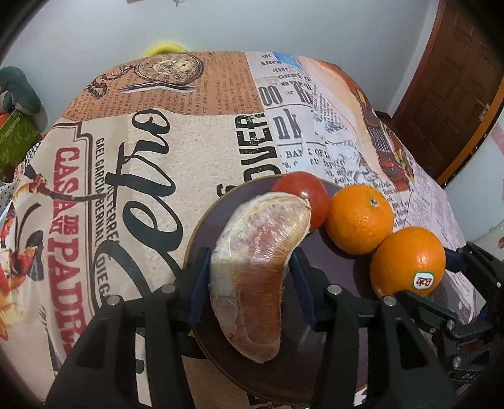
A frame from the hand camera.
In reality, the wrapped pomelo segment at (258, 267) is 42 mm wide.
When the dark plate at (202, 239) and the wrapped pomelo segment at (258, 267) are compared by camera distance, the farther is the dark plate.
